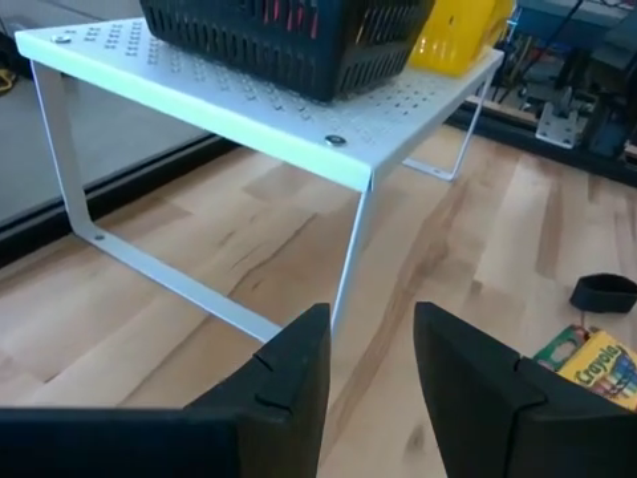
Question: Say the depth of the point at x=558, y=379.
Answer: Around 66 mm

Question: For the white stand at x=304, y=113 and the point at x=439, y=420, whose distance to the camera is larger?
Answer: The white stand at x=304, y=113

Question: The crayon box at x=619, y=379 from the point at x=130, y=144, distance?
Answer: Around 2242 mm

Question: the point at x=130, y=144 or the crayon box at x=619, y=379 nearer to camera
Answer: The crayon box at x=619, y=379

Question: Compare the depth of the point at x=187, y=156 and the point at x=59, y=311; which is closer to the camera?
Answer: The point at x=59, y=311

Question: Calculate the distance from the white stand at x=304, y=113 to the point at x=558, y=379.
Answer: Around 163 mm

